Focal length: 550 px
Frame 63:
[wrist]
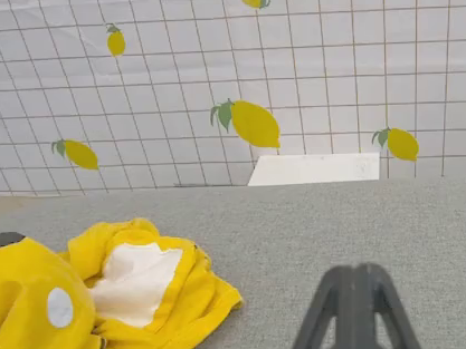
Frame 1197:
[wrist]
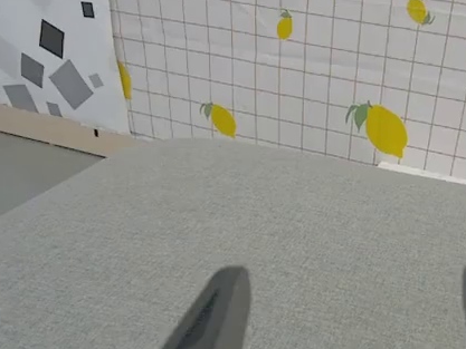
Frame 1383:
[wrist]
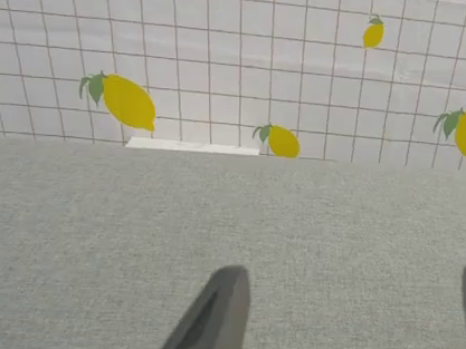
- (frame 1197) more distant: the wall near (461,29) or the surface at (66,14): the surface at (66,14)
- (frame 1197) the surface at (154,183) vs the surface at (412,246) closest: the surface at (412,246)
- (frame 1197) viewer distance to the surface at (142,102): 47.7 in
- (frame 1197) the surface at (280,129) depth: 42.5 in
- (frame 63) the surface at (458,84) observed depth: 33.7 in
